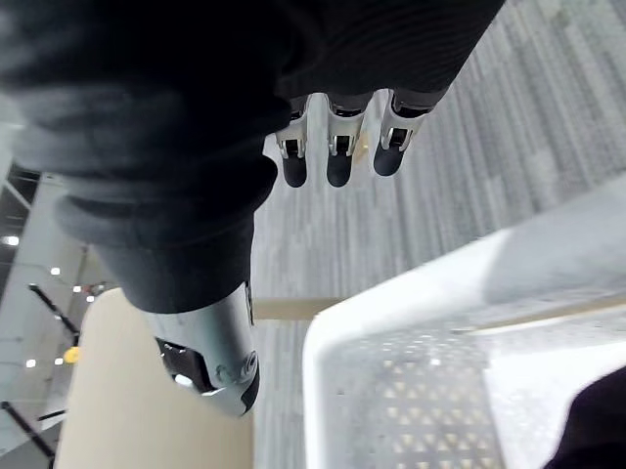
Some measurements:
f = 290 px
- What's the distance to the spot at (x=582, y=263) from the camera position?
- around 9.4cm
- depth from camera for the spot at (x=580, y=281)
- around 9.8cm
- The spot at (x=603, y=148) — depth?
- around 47.9cm
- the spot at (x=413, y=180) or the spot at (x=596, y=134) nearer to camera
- the spot at (x=596, y=134)
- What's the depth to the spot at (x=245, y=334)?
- around 7.7cm
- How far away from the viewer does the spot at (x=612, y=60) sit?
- around 47.1cm
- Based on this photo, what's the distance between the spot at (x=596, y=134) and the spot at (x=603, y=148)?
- around 2.9cm
